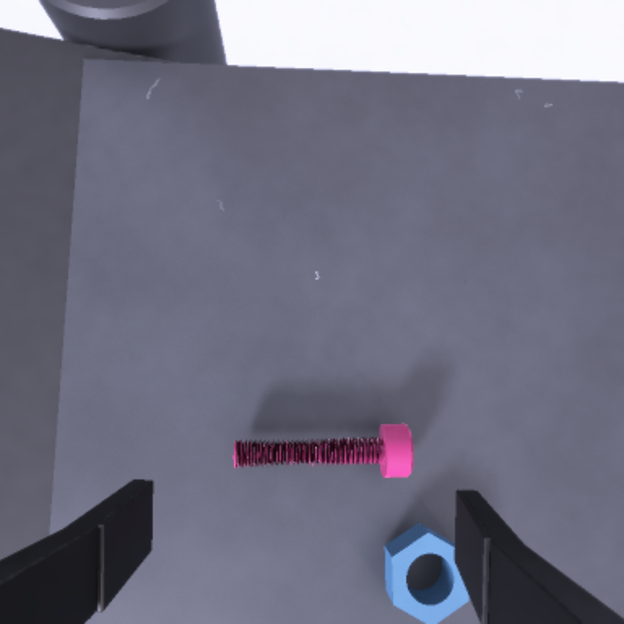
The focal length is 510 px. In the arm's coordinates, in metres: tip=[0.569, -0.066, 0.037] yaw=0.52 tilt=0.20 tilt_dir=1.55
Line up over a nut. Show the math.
Nut: pixel (434, 595)
Going straight down, the gripper lands at: (297, 463)
Offset right in the image ~ 0.061 m
Offset up in the image ~ -0.052 m
Image right, in the arm's axes = (cos(yaw), sin(yaw)) = (cos(0.52), sin(0.52)) = (0.868, 0.497)
Image up, in the arm's axes = (-sin(yaw), cos(yaw)) = (-0.497, 0.868)
Move = offset right * image right + offset up * image up = 0.061 * (0.868, 0.497) + (-0.052) * (-0.497, 0.868) = (0.079, -0.015) m
Goal = tip + move = (0.569, -0.066) + (0.079, -0.015) = (0.648, -0.081) m
Distance to move = sqrt(0.079**2 + (-0.015)**2) = 0.080 m
Lined up before the move (within 0.02 m)? 0.080 >= 0.02, so no
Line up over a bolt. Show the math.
Bolt: pixel (379, 449)
Going straight down, the gripper lands at: (297, 463)
Offset right in the image ~ 0.035 m
Offset up in the image ~ 0.009 m
Image right, in the arm's axes = (cos(yaw), sin(yaw)) = (cos(0.52), sin(0.52)) = (0.868, 0.497)
Image up, in the arm's axes = (-sin(yaw), cos(yaw)) = (-0.497, 0.868)
Move = offset right * image right + offset up * image up = 0.035 * (0.868, 0.497) + 0.009 * (-0.497, 0.868) = (0.026, 0.025) m
Goal = tip + move = (0.569, -0.066) + (0.026, 0.025) = (0.595, -0.041) m
Distance to move = sqrt(0.026**2 + 0.025**2) = 0.036 m
Lined up before the move (within 0.02 m)? 0.036 >= 0.02, so no
